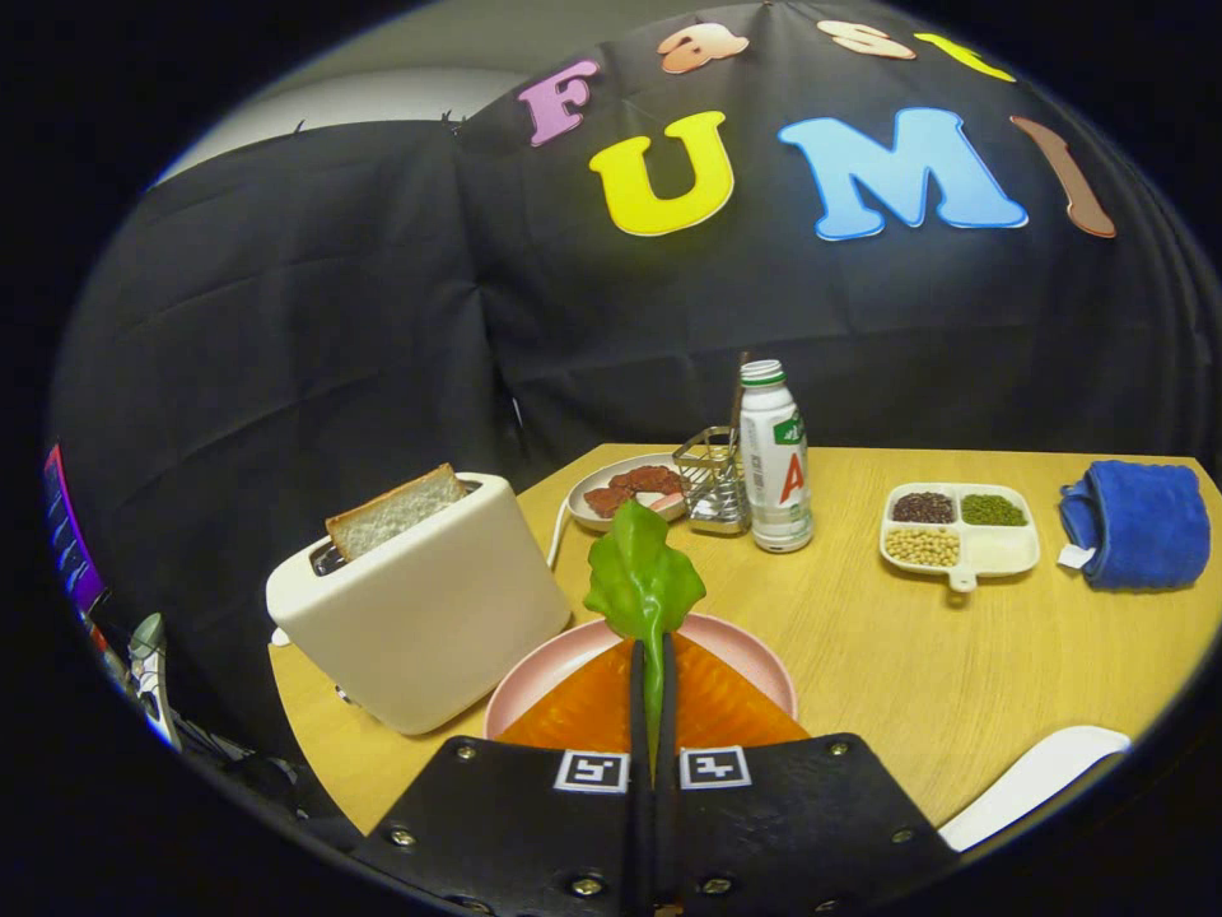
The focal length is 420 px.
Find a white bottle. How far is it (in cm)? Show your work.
Pixel: (774, 459)
Endpoints: (739, 459), (806, 453)
Size in the image = √((806 − 739)² + (459 − 453)²) = 67 px
Real size ≈ 6.0 cm
Distance from the camera = focal length × real size ÷ size in the image = 420 × 6.0 ÷ 67 = 37.6 cm
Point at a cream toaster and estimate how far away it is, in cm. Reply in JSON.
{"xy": [428, 619], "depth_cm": 23.0}
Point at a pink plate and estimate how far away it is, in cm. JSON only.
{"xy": [747, 648], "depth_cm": 25.3}
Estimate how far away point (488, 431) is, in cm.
102.1
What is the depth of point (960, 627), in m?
0.232
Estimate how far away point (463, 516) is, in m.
0.256
